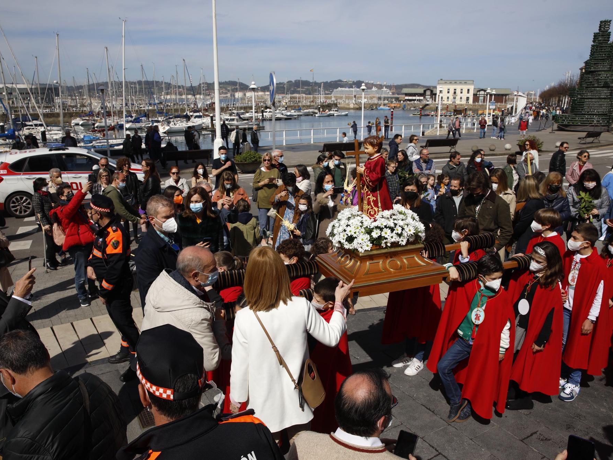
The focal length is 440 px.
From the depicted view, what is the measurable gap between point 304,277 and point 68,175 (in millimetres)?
11586

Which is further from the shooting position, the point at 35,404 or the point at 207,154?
the point at 207,154

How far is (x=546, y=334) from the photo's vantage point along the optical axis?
433cm

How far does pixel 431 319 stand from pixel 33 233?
35.5 ft

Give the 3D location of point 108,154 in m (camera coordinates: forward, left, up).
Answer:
(21.05, 9.69, 3.68)

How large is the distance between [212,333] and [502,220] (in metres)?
5.10

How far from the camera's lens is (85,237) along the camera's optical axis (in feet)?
22.8

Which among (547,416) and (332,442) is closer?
(332,442)

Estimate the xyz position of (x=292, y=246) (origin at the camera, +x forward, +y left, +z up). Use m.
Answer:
(4.40, 0.14, -0.17)

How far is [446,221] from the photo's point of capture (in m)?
7.64

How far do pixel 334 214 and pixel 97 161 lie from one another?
902cm

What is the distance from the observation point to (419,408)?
15.1 ft

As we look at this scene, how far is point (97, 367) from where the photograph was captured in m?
5.30

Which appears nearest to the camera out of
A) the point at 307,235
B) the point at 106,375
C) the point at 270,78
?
the point at 106,375

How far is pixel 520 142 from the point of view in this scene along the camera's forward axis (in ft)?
37.6

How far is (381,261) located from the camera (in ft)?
12.6

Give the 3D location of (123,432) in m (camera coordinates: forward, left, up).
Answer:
(2.65, 1.13, -1.24)

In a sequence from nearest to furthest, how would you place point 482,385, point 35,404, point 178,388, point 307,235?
1. point 178,388
2. point 35,404
3. point 482,385
4. point 307,235

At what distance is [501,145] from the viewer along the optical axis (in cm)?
2805

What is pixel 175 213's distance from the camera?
5272mm

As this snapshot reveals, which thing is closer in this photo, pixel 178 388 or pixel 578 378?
pixel 178 388

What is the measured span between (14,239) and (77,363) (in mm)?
7218

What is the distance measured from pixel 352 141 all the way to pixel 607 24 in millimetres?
20634
